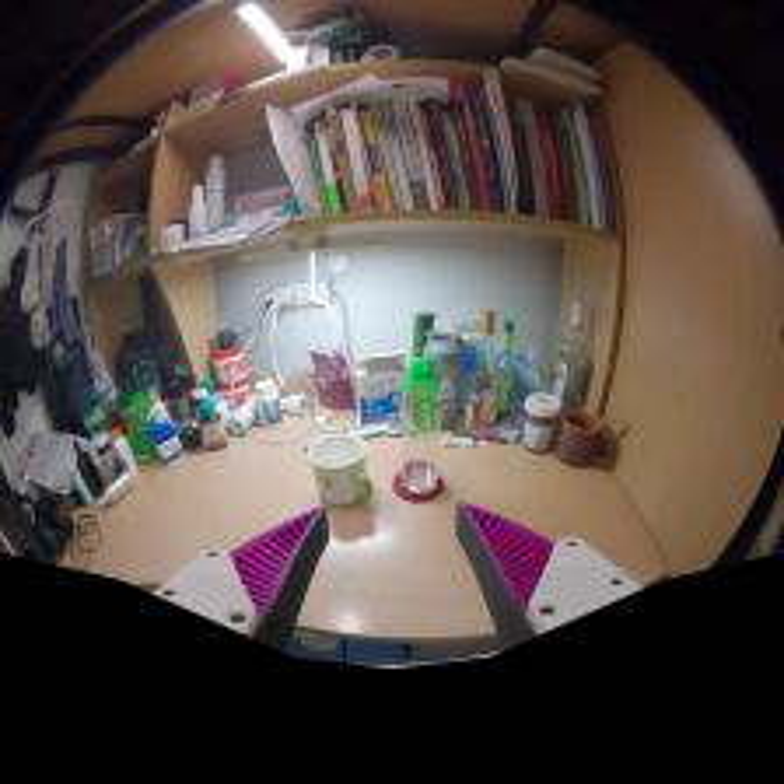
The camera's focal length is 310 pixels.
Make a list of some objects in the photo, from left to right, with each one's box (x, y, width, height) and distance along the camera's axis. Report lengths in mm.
white bottle: [189, 186, 17, 52], 470 mm
white bottle: [206, 158, 18, 73], 496 mm
white mug: [308, 434, 66, 70], 530 mm
book: [340, 108, 34, 102], 436 mm
book: [357, 105, 35, 105], 447 mm
gray shaker bottle: [424, 329, 42, 101], 612 mm
book: [441, 108, 31, 102], 454 mm
clear glass bottle: [553, 301, 39, 109], 598 mm
brown mug: [556, 410, 60, 59], 510 mm

